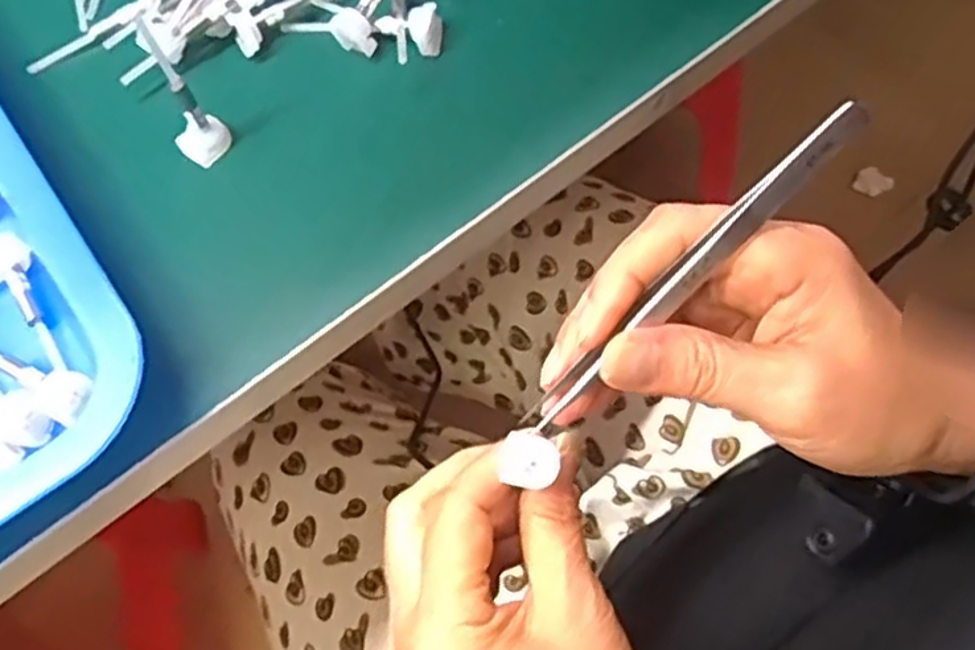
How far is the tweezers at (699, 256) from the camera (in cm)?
24.1
